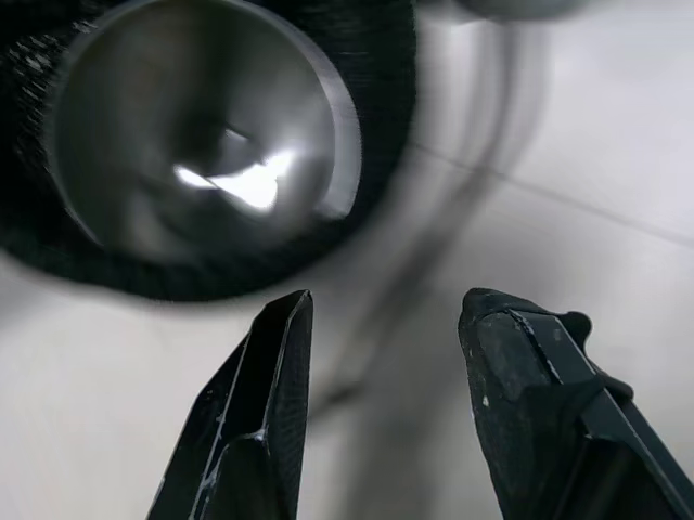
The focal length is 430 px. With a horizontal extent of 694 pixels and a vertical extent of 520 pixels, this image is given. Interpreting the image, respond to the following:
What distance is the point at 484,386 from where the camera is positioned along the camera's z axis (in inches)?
3.12

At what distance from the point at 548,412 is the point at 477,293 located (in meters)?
0.030

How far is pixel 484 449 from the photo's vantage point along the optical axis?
0.079 m

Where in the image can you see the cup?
(206, 141)

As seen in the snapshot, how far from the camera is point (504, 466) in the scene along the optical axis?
0.234 feet

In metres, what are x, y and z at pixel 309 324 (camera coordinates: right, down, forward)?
(-0.007, 0.014, 0.092)

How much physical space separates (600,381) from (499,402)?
1.7 centimetres

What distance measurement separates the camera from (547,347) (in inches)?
2.62

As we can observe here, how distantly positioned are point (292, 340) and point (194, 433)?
23mm

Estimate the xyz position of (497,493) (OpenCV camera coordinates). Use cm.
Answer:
(2.8, 4.1, 7.5)

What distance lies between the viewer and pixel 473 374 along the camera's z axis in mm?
84

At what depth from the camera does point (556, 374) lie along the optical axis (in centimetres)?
6.3

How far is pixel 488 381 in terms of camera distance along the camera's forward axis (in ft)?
0.252

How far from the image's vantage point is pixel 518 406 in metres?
0.066
